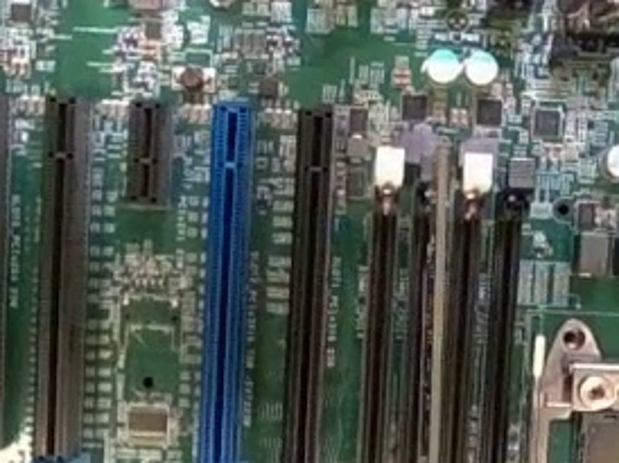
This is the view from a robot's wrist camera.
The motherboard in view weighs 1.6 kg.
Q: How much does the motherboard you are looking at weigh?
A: The motherboard weighs 1.6 kg.
Q: depth from camera for the surface at column 5, row 156
A: About 22.4 centimeters.
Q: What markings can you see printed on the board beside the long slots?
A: There is small white lettering printed along the board beside the slots.
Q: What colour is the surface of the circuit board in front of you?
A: Green
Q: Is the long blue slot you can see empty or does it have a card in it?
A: Empty
